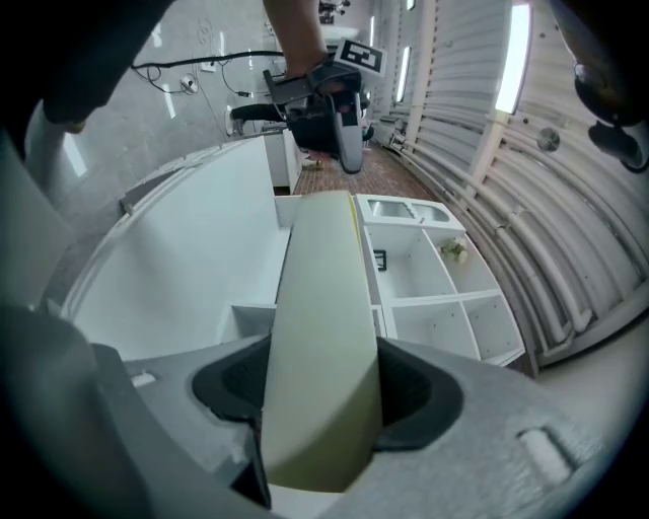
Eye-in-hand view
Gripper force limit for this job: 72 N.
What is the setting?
It is an indoor space with white shelving units, a ribbed pale wall with pipes, and bright strip lights.
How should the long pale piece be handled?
Grip it firmly and move it slowly so its far end doesn't knock into anything.
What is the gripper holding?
The gripper has a long, flat, pale yellowish piece between its black fingers.
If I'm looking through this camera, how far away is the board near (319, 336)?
It's roughly 97 mm from the lens.
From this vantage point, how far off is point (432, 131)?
That's 1986 mm.
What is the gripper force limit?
The gripper force limit is 72 N.
